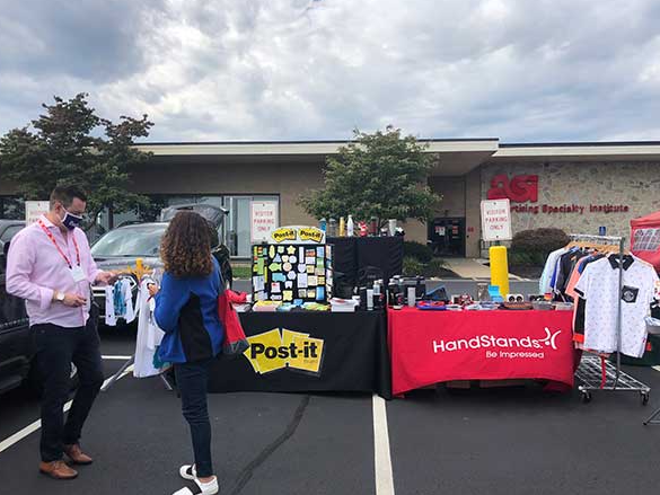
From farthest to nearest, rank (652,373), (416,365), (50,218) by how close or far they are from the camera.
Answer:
1. (652,373)
2. (416,365)
3. (50,218)

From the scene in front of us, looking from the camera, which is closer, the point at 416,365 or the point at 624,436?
the point at 624,436

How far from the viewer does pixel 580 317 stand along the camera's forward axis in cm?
471

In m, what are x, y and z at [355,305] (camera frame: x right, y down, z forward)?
(0.26, 0.58, 5.02)

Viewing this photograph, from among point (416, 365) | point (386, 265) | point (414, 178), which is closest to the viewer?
point (416, 365)

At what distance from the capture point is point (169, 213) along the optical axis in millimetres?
14892

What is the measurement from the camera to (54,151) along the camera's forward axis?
17.9 meters

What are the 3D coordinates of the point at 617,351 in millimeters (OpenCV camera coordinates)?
(2735, 987, 4706)

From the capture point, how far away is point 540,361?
4717mm

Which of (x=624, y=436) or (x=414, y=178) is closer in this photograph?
(x=624, y=436)

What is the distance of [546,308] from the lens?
4909 millimetres

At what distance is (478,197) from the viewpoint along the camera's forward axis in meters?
24.4

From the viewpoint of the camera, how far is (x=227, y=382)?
5.02m

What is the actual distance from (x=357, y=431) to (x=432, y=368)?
1057 mm

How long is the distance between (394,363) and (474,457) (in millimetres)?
1327

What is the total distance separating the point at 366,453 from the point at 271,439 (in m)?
0.78

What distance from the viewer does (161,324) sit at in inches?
114

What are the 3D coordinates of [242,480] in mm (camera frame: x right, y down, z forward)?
(-581, 1544, 3266)

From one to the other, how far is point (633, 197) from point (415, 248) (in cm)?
1163

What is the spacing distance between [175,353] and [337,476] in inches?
55.3

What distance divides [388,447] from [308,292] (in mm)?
2117

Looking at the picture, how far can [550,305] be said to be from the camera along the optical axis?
4964 mm

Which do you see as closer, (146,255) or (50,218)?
(50,218)
